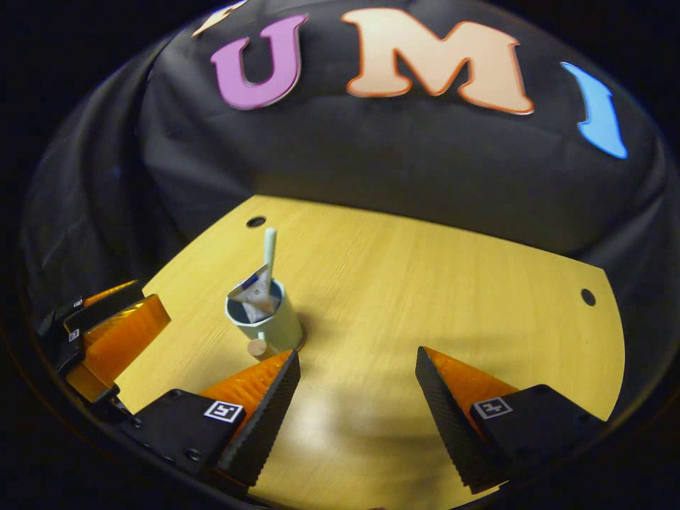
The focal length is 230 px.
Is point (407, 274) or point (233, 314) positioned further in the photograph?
point (407, 274)

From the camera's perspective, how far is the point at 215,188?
24.13 inches

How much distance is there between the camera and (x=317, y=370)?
288 millimetres

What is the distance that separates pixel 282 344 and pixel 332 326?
0.10 m

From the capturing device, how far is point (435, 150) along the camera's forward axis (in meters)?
0.39

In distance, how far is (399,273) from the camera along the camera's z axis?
1.382 ft

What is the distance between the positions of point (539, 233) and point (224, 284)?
0.75 m

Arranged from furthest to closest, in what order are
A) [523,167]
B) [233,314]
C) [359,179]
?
[359,179], [523,167], [233,314]

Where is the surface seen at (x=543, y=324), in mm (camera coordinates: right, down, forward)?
(375, 145, 273)

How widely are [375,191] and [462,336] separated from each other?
405 mm

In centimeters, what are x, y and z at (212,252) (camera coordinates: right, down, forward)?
(-34.5, -1.0, 54.5)

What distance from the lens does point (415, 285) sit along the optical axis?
393 millimetres

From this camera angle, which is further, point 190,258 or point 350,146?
point 190,258

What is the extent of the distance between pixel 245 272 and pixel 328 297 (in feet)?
0.66

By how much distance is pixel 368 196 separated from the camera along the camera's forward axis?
0.54 m

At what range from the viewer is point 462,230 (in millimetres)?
501

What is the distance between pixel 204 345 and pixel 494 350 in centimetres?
50.2

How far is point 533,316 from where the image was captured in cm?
29.1

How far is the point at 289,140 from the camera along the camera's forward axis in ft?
1.46

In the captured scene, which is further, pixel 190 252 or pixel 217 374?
pixel 190 252

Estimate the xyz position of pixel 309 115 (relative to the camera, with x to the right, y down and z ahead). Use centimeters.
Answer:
(-7.2, -33.2, 39.1)

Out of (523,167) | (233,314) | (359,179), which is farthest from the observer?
(359,179)

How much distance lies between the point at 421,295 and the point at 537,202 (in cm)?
36.6
